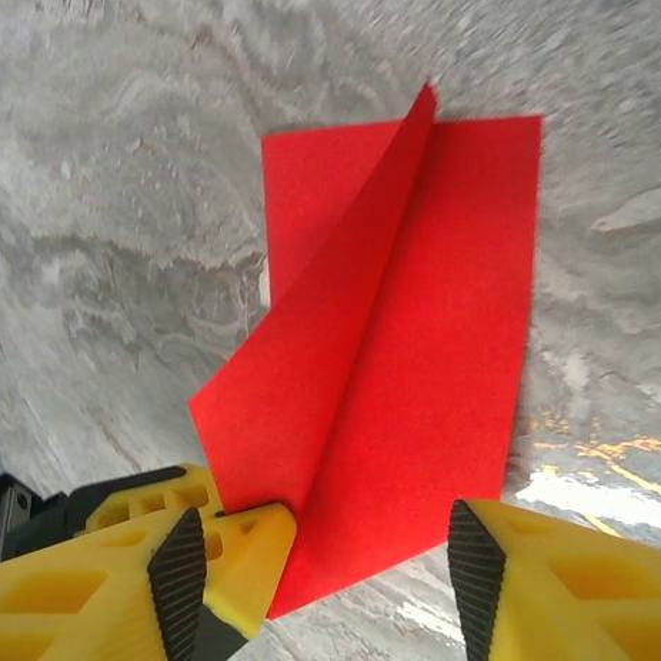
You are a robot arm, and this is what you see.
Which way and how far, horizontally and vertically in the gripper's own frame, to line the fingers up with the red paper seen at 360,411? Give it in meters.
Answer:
To line the gripper up with the red paper seen at 360,411 in its own frame, it should move 0.012 m right and 0.026 m down.
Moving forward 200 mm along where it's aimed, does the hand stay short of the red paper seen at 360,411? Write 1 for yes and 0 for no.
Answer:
0
